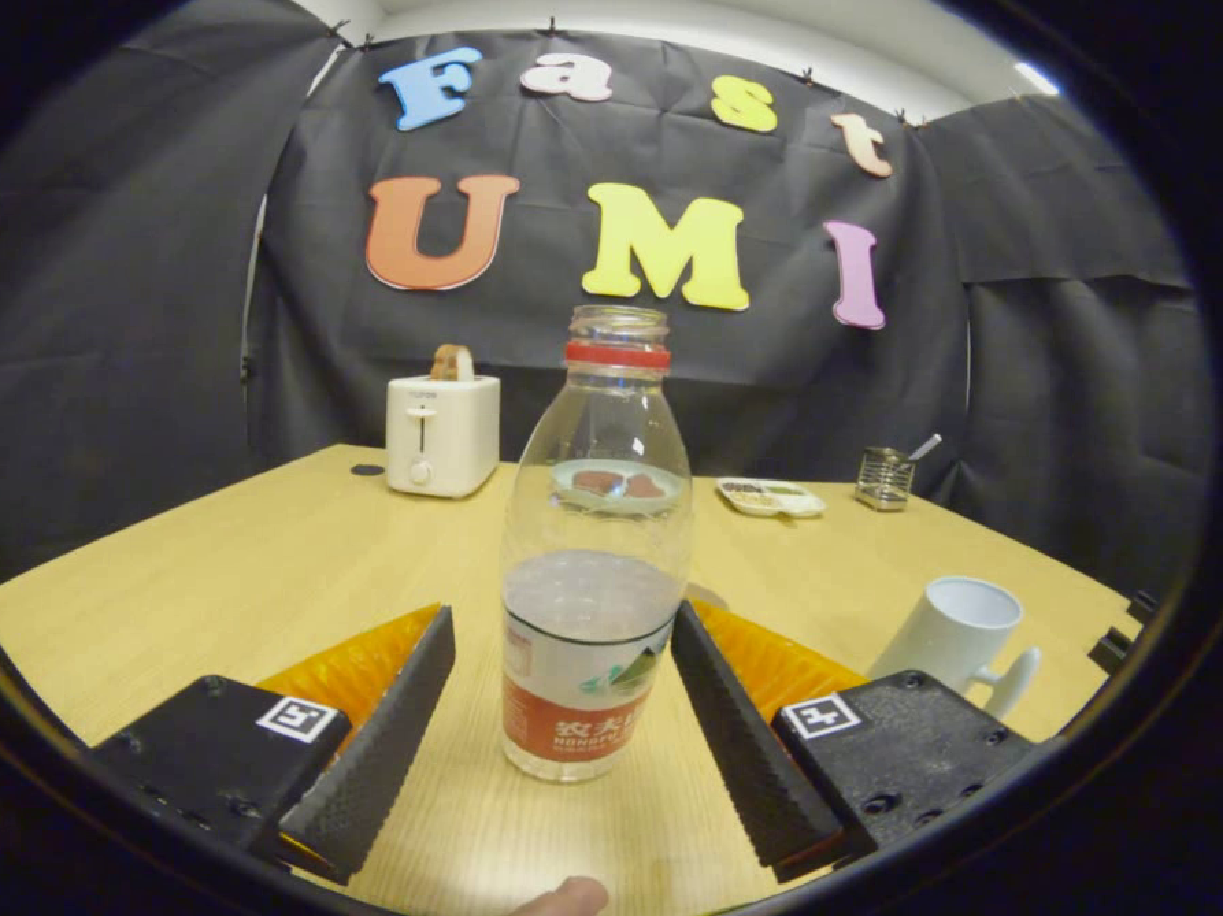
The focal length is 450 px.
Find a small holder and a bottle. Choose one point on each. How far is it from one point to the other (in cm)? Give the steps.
Small holder: at (884, 477), depth ≈ 60.0 cm
Bottle: at (597, 525), depth ≈ 11.6 cm
Gap across the image ≈ 53.1 cm
Depth gap = 60.0 - 11.6 = 48.4 cm
Total distance = √(gap across the image² + depth gap²) = √(53.1² + 48.4²) = 71.8 cm
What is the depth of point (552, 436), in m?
0.124
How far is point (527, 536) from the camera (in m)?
0.125
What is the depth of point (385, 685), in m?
0.092
